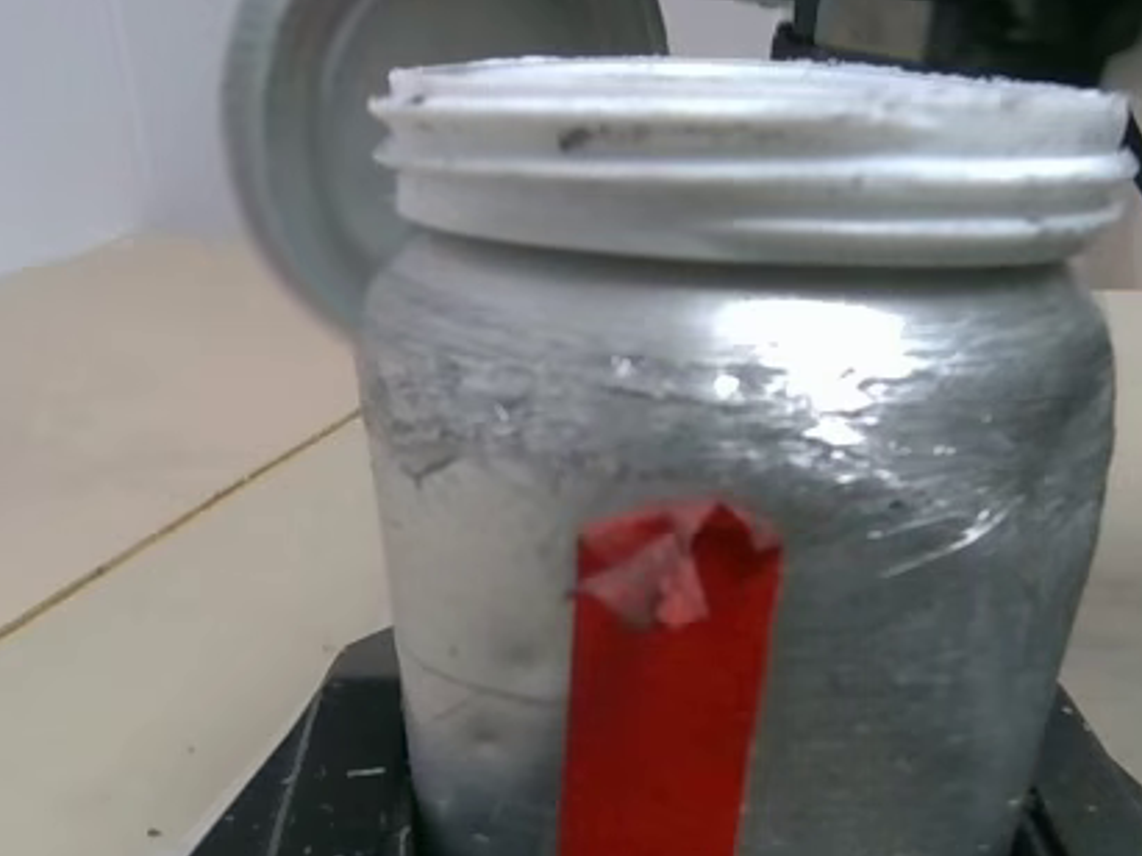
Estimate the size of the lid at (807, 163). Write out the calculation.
True size ≈ 4.1 cm
Endpoints: (386, 148), (1133, 175)
Apparent size = √((1133 - 386)² + (175 - 148)²) = 747 px
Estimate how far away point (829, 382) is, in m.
0.055
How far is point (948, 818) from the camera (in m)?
0.061
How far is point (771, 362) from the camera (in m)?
0.055
